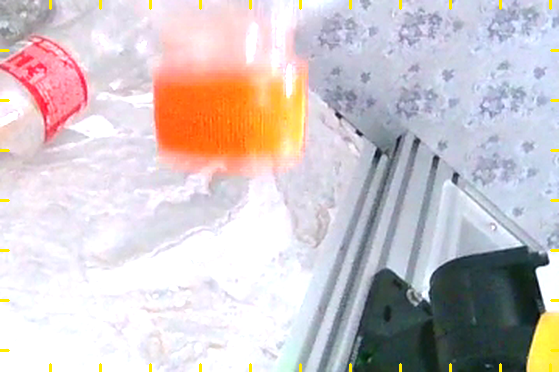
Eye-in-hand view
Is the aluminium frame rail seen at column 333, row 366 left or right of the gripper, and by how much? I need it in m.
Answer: 0.081 right
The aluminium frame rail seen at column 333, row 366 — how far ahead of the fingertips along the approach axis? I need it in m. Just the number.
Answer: 0.254
